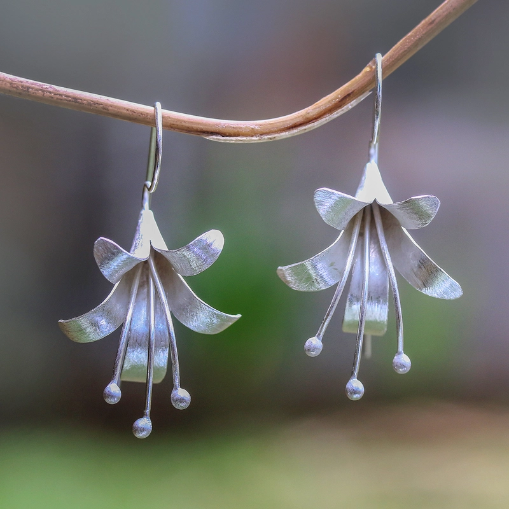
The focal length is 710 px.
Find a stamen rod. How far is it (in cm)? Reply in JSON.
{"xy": [363, 295], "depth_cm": 9.2}
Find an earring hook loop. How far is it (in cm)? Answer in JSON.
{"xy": [377, 109], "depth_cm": 9.3}
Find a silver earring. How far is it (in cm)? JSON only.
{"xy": [369, 259], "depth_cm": 9.5}
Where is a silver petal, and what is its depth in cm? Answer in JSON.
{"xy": [373, 290], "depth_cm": 9.7}
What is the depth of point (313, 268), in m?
0.09
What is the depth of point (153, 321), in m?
0.09
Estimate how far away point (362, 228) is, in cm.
9.6
